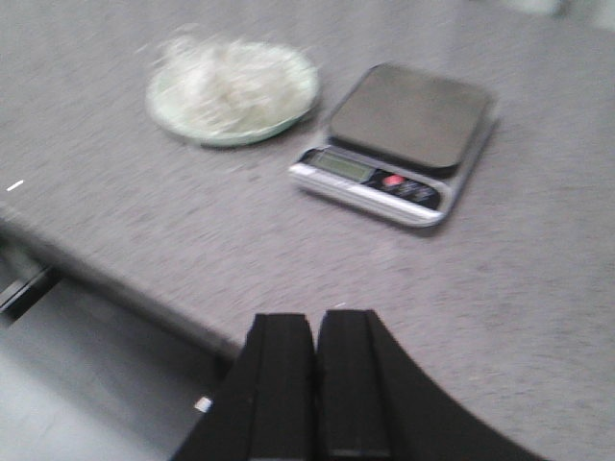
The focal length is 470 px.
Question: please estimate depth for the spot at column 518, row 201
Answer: 43.9 cm

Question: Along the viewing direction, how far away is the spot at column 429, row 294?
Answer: 37.1 cm

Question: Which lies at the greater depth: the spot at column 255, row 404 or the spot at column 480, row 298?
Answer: The spot at column 480, row 298

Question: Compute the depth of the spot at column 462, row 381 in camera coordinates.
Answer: 32.3 cm

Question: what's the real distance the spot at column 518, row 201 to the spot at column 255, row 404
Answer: 41.9 cm

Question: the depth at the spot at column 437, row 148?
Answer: 43.6 cm

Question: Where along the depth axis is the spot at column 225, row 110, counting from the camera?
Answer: 46.7 cm

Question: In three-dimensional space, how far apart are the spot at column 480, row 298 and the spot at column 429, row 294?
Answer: 3.9 cm

